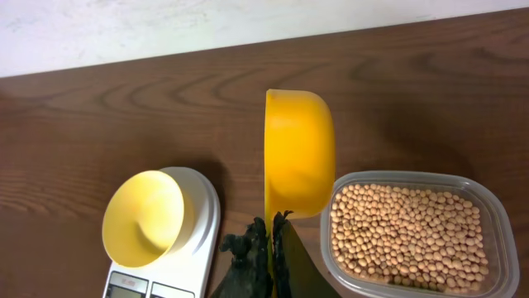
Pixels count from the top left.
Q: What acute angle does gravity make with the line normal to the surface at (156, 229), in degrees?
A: 4°
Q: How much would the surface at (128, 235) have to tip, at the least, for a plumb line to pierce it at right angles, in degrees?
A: 70°
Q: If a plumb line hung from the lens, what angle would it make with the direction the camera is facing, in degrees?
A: 29°
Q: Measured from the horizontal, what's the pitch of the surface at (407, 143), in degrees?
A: 0°
